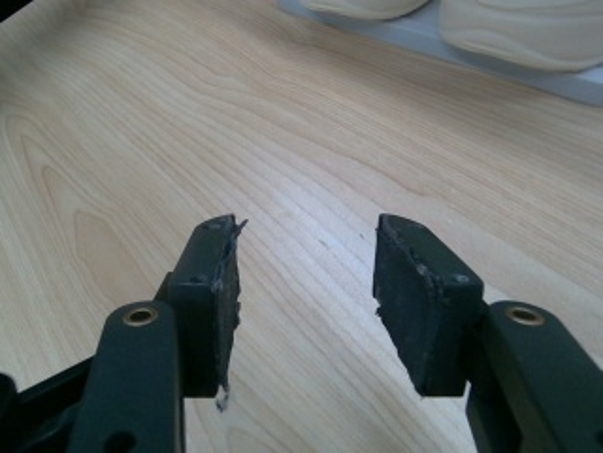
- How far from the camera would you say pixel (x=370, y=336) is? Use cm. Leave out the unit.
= 16.3
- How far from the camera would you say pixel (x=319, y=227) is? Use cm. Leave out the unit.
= 19.4
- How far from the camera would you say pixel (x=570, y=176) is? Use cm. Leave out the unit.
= 18.1
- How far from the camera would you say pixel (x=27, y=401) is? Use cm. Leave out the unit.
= 5.7
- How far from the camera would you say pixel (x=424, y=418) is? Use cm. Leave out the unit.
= 14.5
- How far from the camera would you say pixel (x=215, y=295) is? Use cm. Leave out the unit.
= 7.2
